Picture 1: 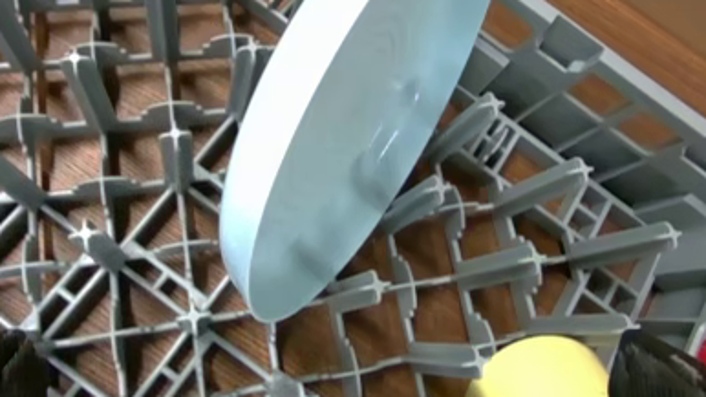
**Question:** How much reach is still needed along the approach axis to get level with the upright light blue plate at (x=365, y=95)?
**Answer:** roughly 19.0 centimetres

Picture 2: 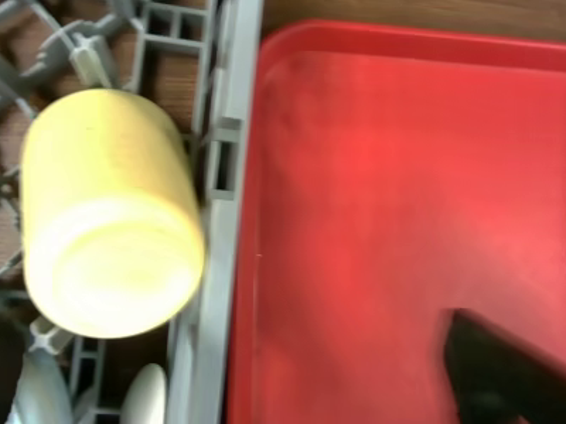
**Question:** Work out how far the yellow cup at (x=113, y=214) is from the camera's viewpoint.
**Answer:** roughly 13.6 centimetres

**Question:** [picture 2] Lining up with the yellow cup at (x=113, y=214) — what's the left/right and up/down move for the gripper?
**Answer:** left by 3.5 centimetres, up by 0.1 centimetres

